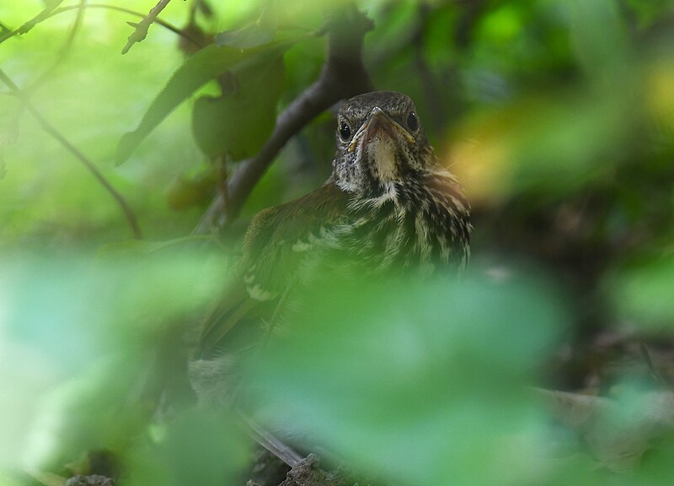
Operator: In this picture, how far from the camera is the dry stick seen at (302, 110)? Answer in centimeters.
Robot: 49.1 centimeters
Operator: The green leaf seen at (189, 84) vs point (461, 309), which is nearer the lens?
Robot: point (461, 309)
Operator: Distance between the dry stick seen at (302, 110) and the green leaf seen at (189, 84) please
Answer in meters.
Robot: 0.098 meters
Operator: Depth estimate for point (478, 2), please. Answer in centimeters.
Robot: 53.8 centimeters
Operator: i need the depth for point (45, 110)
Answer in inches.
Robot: 15.2 inches
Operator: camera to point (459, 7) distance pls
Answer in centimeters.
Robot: 53.7 centimeters
